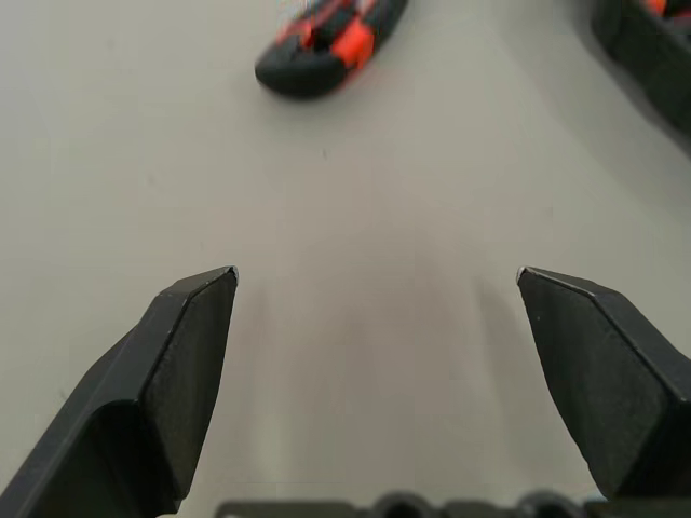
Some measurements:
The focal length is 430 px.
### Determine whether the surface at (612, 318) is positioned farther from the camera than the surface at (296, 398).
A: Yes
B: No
B: No

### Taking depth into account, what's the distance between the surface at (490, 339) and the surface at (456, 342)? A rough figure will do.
11 mm.

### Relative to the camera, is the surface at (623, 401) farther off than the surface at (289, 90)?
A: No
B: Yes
A: No

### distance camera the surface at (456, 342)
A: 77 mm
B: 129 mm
B: 129 mm

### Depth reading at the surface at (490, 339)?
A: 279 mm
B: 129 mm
B: 129 mm

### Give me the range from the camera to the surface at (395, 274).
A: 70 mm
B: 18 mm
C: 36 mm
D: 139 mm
D: 139 mm

